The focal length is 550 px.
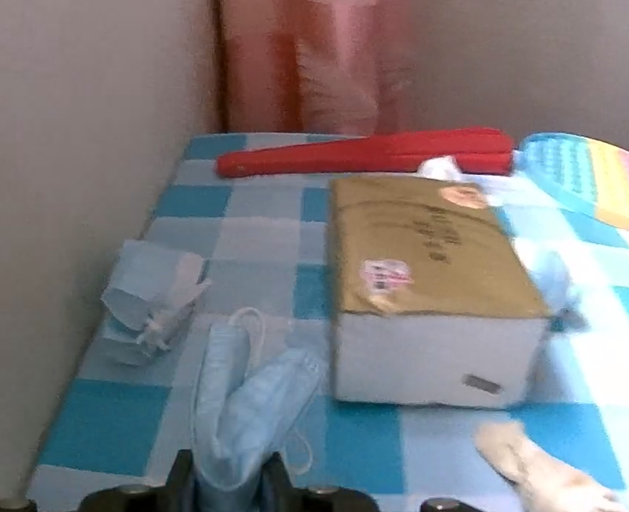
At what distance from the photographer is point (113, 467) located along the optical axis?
0.717 feet

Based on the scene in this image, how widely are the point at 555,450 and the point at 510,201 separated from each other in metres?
0.270

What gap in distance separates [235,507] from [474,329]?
141mm

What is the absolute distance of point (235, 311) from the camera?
0.315 metres

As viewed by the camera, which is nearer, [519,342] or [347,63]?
[519,342]

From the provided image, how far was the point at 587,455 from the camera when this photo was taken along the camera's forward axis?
23.5cm

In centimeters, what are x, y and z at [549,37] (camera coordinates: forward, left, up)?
(111.4, -54.3, 50.6)

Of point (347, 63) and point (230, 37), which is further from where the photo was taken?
point (230, 37)

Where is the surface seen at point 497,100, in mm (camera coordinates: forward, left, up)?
(1203, -428, 365)

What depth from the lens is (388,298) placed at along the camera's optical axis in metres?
0.231

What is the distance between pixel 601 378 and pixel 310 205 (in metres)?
0.249

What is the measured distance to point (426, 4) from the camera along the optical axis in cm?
109.7

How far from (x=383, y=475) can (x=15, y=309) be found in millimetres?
174

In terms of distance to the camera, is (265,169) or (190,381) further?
(265,169)

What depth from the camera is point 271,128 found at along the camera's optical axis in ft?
2.297

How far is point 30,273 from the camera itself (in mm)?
224

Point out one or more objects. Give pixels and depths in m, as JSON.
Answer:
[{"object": "checked tablecloth", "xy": [356, 451], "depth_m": 0.235}, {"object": "cream cloth", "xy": [549, 488], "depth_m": 0.194}, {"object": "blue face mask", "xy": [245, 406], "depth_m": 0.144}]

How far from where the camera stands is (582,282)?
362mm
